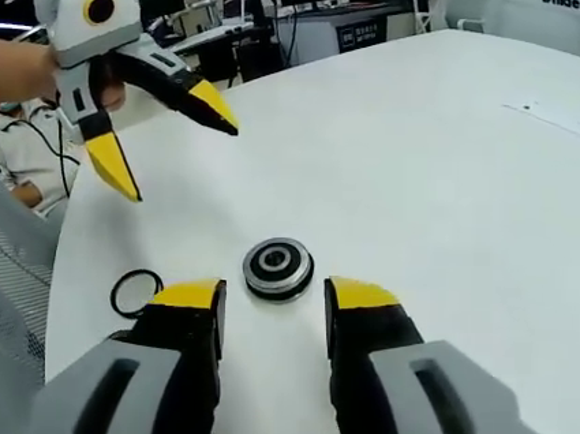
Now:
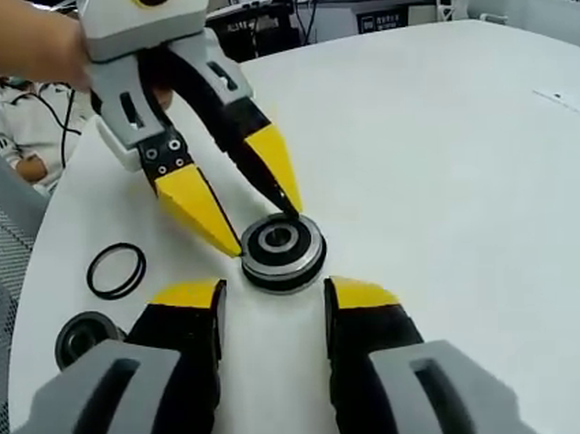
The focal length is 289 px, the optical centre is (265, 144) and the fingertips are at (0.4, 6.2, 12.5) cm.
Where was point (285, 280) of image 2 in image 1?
[282, 292]
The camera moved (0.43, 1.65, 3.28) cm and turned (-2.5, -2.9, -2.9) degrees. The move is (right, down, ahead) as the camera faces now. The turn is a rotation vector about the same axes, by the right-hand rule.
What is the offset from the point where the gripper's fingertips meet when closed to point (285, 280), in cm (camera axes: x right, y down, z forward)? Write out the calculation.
Same point in image 1: (282, 292)
Lens distortion: too large to triangulate
Depth by eye ~ 12.1 cm
Right of the camera ~ 0.9 cm
Down from the camera ~ 6.2 cm
Offset = (right, down, depth) - fingertips = (0.9, 6.2, 12.1) - (0.4, 6.2, 12.5) = (0.5, 0.0, -0.4) cm
Between the fingers? yes
